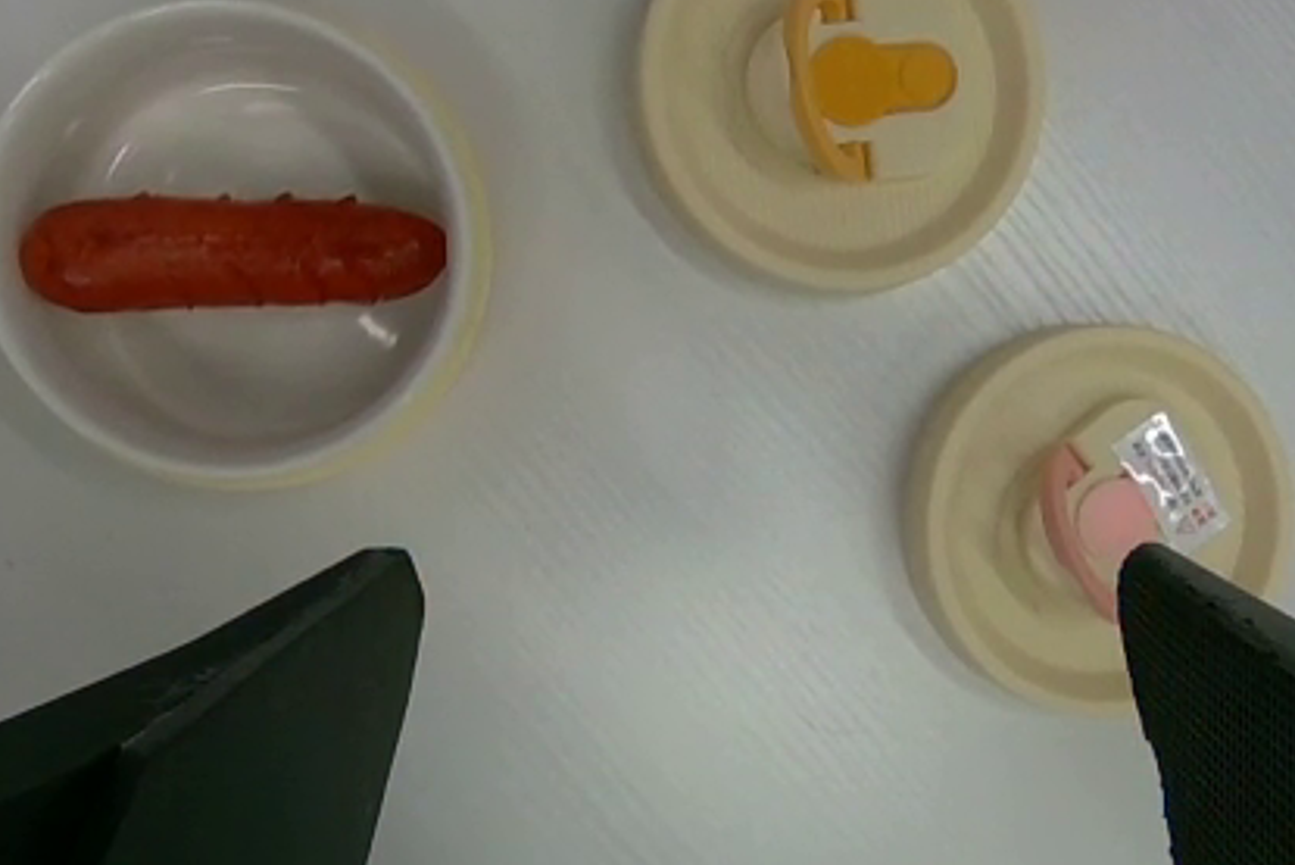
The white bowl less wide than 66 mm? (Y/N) N
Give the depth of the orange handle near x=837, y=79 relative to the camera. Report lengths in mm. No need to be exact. 334 mm
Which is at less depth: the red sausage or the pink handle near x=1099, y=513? the red sausage
